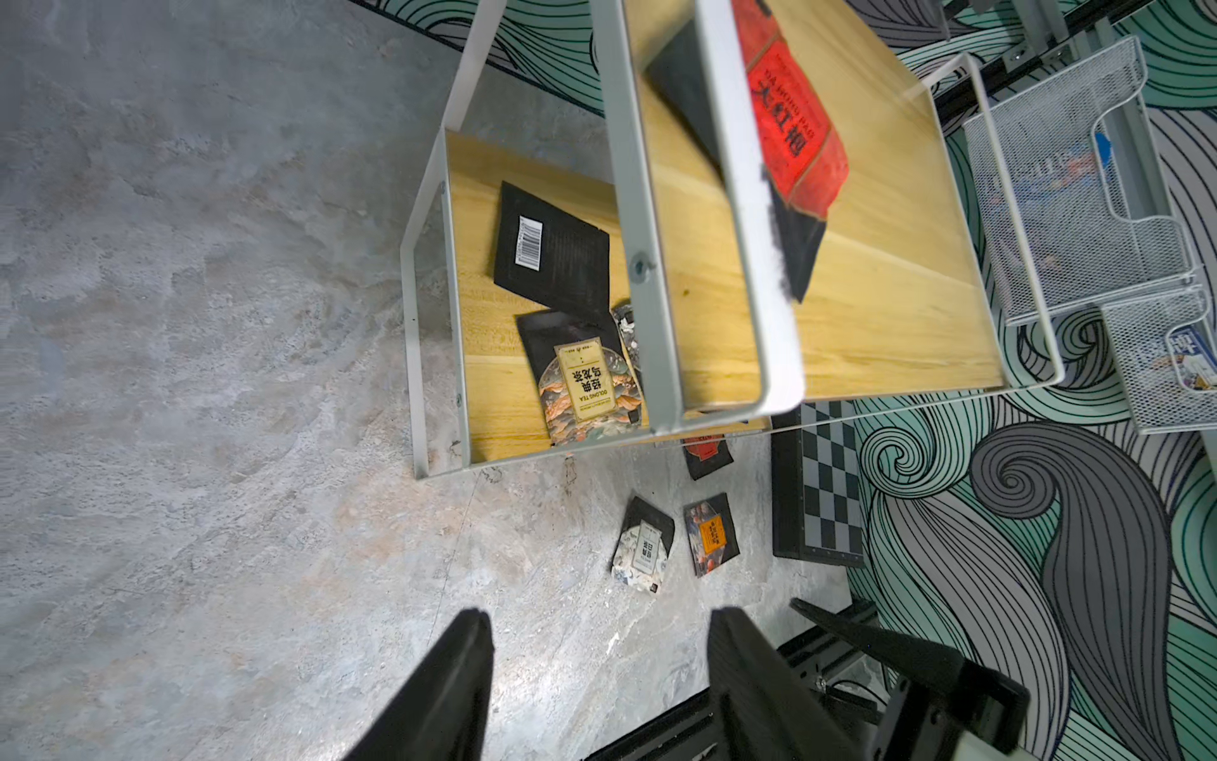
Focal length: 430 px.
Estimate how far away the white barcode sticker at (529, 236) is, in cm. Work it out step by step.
Real span: about 3.4 cm
Opposite edges: (526, 267), (532, 219)
Span in the image = sqrt((532 - 526)^2 + (267 - 219)^2) = 48 px
Depth = focal length * real span / span in the image = 430 * 3.4 / 48 = 30.5 cm
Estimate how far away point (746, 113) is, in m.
0.09
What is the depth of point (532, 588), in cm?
41.0
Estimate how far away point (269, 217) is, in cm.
34.5
